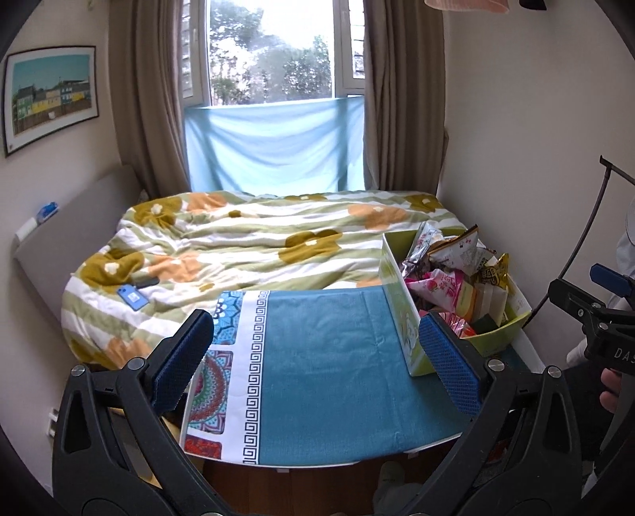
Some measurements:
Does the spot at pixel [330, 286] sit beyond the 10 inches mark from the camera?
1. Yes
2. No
1.
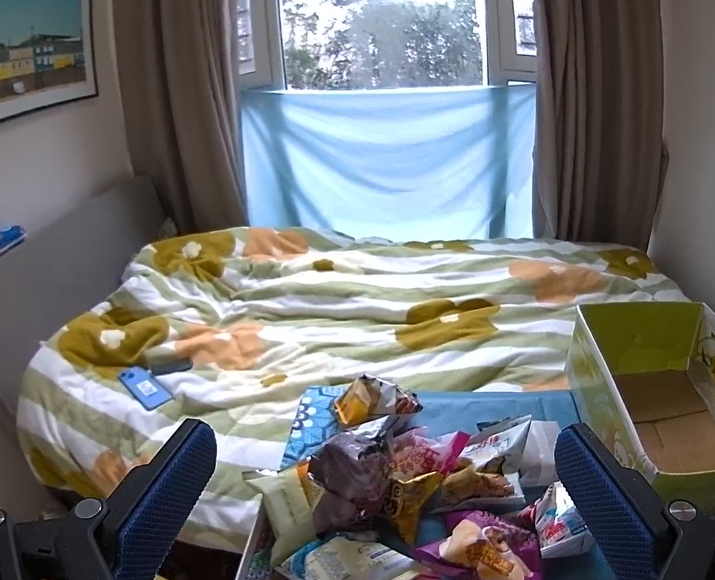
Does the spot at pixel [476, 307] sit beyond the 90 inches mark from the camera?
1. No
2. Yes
1.
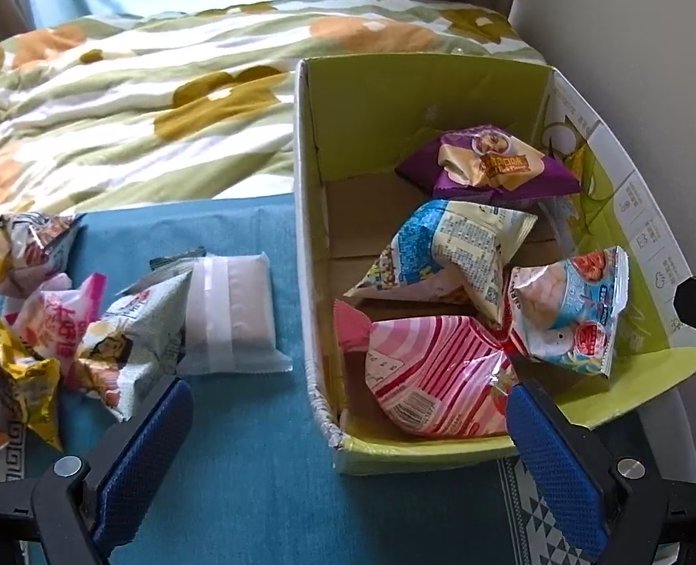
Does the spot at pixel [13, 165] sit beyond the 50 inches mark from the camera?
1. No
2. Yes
1.
